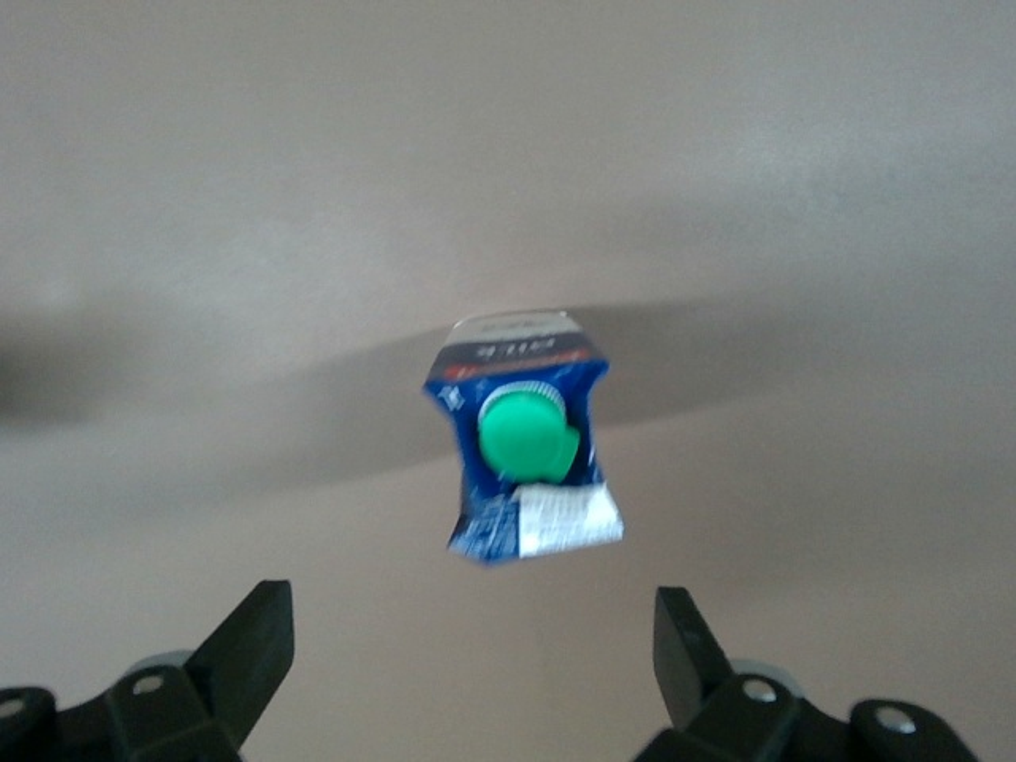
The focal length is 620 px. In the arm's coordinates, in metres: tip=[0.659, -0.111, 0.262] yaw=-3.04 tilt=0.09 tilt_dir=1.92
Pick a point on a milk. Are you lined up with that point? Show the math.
Milk: at (524, 461)
Going straight down, the gripper lands at: (480, 529)
Error right in the picture ≈ 0.017 m
Error up in the picture ≈ 0.026 m
Picture right, in the arm's axes = (cos(yaw), sin(yaw)) = (cos(-3.04), sin(-3.04)) = (-0.995, -0.101)
Picture up, in the arm's axes = (-sin(yaw), cos(yaw)) = (0.101, -0.995)
Move = error right × picture right + error up × picture up = 0.017 × (-0.995, -0.101) + 0.026 × (0.101, -0.995) = (-0.014, -0.028) m
New position = tip + move = (0.659, -0.111) + (-0.014, -0.028) = (0.645, -0.139) m
Distance to move = √((-0.014)² + (-0.028)²) = 0.031 m
Lined up (within 0.02 m)? 0.031 ≥ 0.02, so no
